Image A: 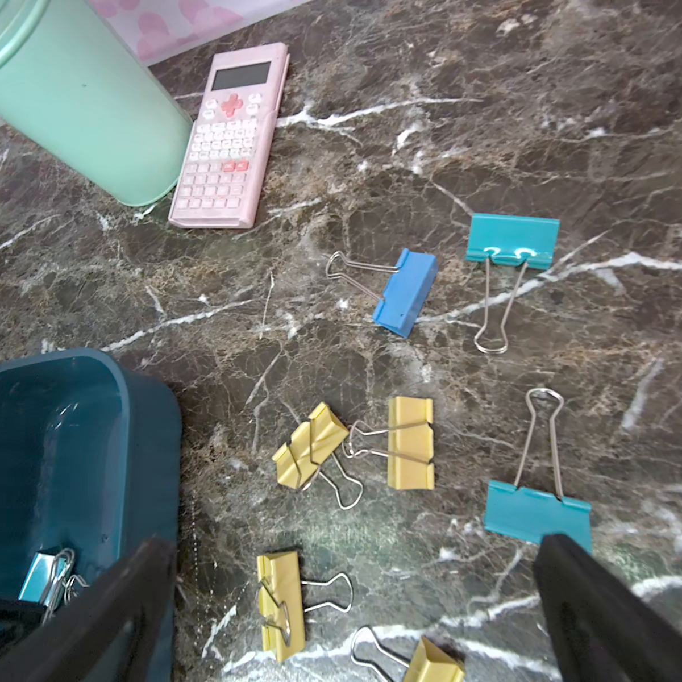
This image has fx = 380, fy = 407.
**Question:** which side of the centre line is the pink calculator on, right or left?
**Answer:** left

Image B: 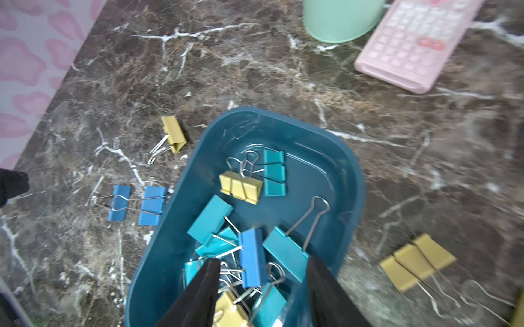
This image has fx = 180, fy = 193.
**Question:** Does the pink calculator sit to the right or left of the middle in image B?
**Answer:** right

